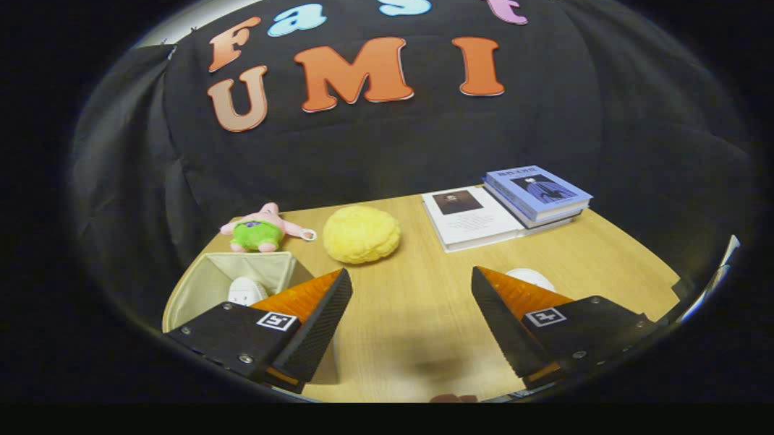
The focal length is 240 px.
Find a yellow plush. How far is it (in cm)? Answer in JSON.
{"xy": [360, 227], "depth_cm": 43.0}
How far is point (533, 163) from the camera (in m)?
0.846
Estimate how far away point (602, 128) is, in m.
0.720
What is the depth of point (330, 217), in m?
0.494
